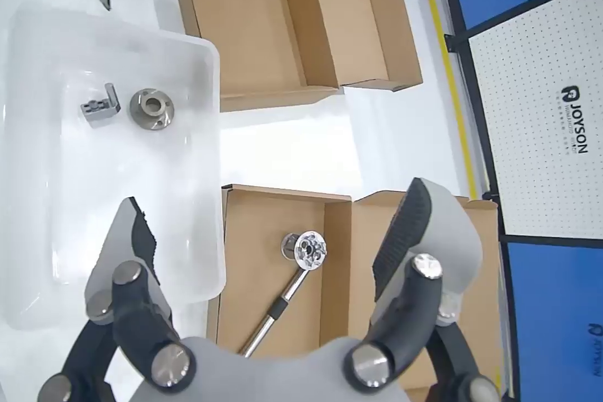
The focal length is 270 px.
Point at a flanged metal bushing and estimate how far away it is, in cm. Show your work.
Location: (151, 110)
Opposite edges: (151, 88), (151, 130)
Apparent size = 130 − 88 = 42 px
Physical size ≈ 5.5 cm
Distance = focal length × physical size ÷ apparent size = 270 × 5.5 ÷ 42 = 35.4 cm
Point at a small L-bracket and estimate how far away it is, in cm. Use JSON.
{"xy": [98, 107], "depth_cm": 31.9}
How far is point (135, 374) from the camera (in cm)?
32.4
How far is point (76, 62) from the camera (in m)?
0.320
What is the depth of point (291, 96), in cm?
43.7
